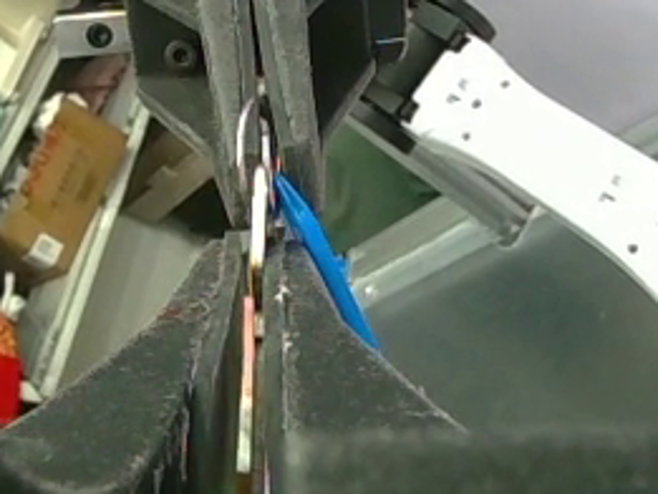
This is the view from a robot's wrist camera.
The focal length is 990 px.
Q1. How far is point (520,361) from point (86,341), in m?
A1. 1.899 m

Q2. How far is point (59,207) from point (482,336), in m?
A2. 1.720 m

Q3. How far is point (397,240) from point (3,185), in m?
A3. 1.585 m

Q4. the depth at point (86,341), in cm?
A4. 248.1 cm

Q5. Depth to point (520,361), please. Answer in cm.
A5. 73.8 cm

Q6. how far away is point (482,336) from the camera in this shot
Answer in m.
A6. 0.786 m

